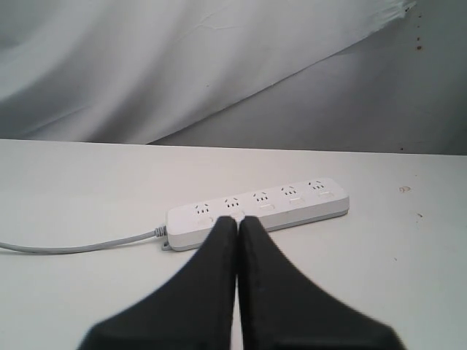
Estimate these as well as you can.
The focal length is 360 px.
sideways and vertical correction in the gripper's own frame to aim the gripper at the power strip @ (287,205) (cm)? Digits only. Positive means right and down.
[7.3, 14.4]
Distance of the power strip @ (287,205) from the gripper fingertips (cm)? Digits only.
35.2
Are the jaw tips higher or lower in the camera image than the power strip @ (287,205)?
lower
